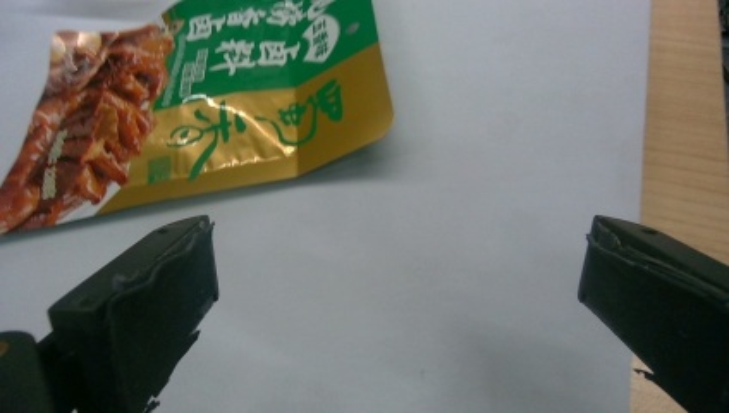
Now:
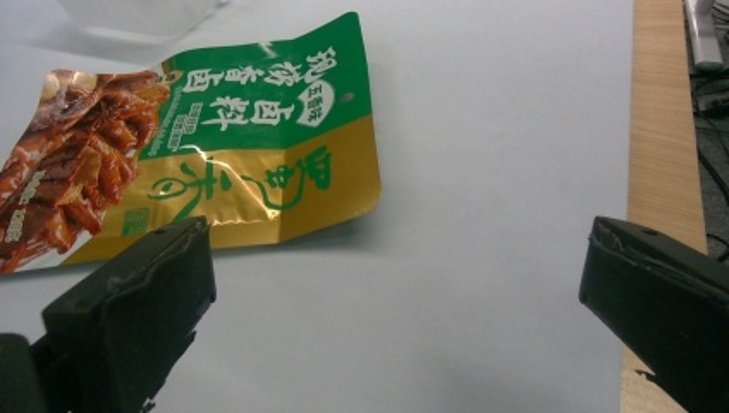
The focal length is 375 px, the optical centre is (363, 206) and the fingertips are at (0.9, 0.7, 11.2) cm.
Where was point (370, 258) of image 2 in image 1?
[387, 185]
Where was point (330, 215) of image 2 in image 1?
[346, 145]
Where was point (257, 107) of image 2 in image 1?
[262, 49]
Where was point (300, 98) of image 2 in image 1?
[305, 35]
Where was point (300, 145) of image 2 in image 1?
[309, 82]
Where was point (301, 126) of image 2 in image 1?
[309, 63]
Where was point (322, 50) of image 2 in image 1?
out of view
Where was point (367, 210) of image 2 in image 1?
[380, 136]
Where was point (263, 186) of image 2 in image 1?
[278, 125]
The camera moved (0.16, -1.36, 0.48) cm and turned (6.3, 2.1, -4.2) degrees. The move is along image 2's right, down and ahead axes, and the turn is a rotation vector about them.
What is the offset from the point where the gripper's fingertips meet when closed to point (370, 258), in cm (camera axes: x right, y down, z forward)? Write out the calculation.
Match in image 1: (387, 185)
Lens distortion: small
With the camera's turn undone = (387, 185) rotated by (-6.3, -2.1, 4.2) degrees = (373, 228)
Parallax in y = 228 - 258 = -30 px
Pixels from centre = 228 - 206 = 22 px
Depth = (focal length * move down - pixels from centre * move ahead) / parallax = (375 * (-1.36) - 22 * 0.48) / (-30) = (-510 - 10.56) / (-30) = -520.56 / (-30) = 17.4 cm
Right of the camera = (x - centre x) * depth / focal length = (370 - 363) * 17.4 / 375 = 0.3 cm
Down from the camera = (y - centre y) * depth / focal length = (258 - 206) * 17.4 / 375 = 2.4 cm
From the fingertips = (right, down, depth) - fingertips = (0.3, 2.4, 17.4) - (0.9, 0.7, 11.2) = (-0.6, 1.7, 6.2) cm
Between the fingers? no
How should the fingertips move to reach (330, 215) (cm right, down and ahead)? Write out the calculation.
Match in image 1: (346, 145)
Lens distortion: small
With the camera's turn undone = (346, 145) rotated by (-6.3, -2.1, 4.2) degrees = (335, 185)
Parallax in y = 185 - 215 = -30 px
Pixels from centre = 185 - 206 = -21 px
Depth = (focal length * move down - pixels from centre * move ahead) / parallax = (375 * (-1.36) - (-21) * 0.48) / (-30) = (-510 - (-10.08)) / (-30) = -499.92 / (-30) = 16.7 cm
Right of the camera = (x - centre x) * depth / focal length = (330 - 363) * 16.7 / 375 = -1.5 cm
Down from the camera = (y - centre y) * depth / focal length = (215 - 206) * 16.7 / 375 = 0.4 cm
From the fingertips = (right, down, depth) - fingertips = (-1.5, 0.4, 16.7) - (0.9, 0.7, 11.2) = (-2.4, -0.3, 5.5) cm
Between the fingers? no
